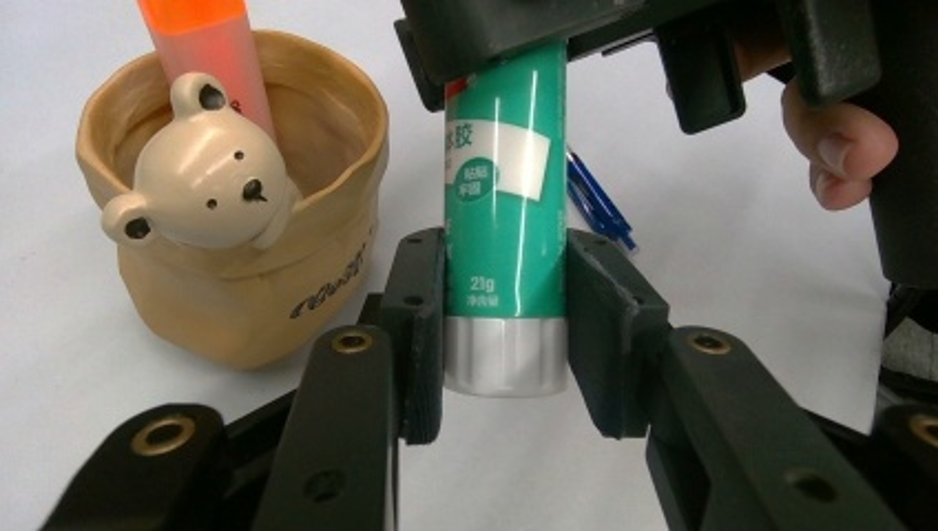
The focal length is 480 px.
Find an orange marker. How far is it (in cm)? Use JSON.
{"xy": [200, 27], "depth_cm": 12.0}
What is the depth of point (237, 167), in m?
0.090
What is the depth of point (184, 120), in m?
0.089
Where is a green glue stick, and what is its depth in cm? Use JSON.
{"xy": [505, 162], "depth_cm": 8.8}
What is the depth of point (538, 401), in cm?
19.0
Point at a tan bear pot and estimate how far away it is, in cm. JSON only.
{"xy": [242, 302], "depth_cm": 12.8}
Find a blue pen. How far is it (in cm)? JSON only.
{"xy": [605, 217], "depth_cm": 24.1}
